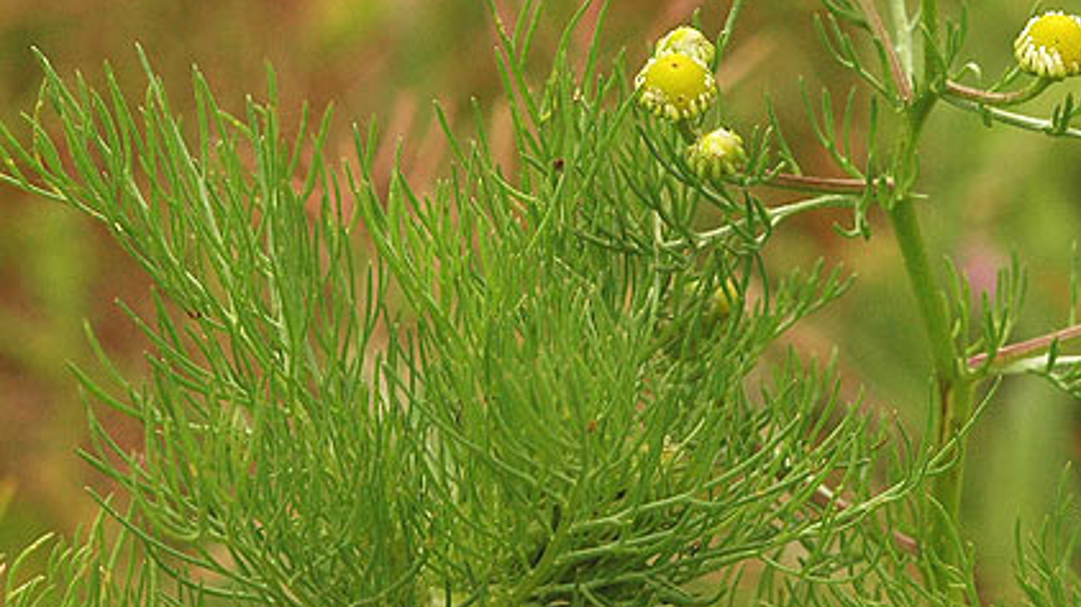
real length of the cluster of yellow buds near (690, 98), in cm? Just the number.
1.4
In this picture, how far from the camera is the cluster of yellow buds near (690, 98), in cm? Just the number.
32.1
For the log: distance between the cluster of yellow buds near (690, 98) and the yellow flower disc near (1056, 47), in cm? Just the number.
3.5
